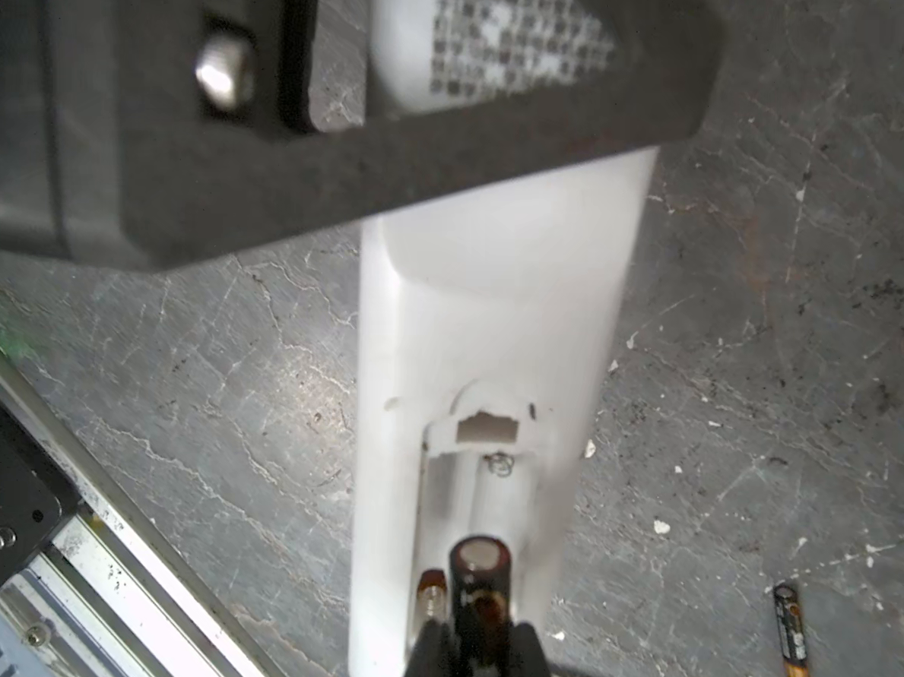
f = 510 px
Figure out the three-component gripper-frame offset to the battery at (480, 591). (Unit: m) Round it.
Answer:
0.00 to the right, 0.02 up, 0.00 back
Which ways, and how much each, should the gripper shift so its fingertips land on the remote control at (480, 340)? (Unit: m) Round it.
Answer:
0.00 to the right, 0.05 up, 0.02 forward
